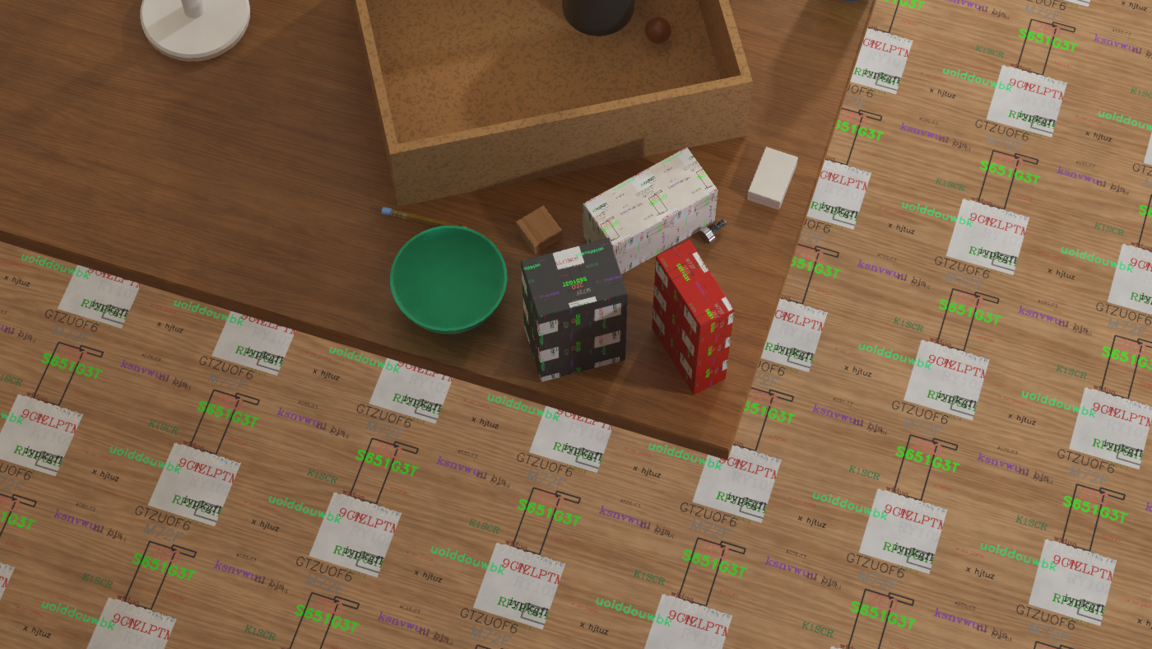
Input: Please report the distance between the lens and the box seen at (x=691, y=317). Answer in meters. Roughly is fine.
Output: 2.5m.
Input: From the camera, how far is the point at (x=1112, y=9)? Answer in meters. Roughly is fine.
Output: 3.8m.
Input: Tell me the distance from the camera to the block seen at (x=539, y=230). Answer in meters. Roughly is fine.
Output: 2.7m.
